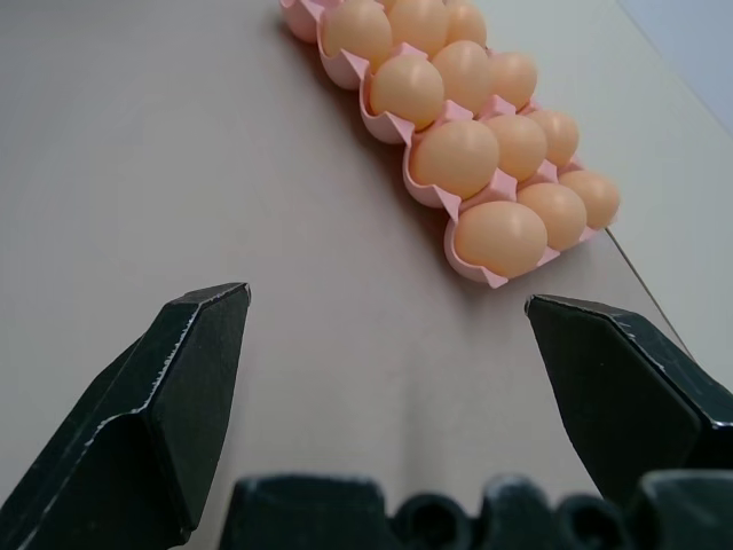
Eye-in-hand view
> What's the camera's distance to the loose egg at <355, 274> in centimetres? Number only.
no loose egg visible
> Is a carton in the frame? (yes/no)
yes
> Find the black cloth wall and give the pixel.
can't see any black cloth wall
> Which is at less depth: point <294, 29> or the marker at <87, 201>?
not in frame
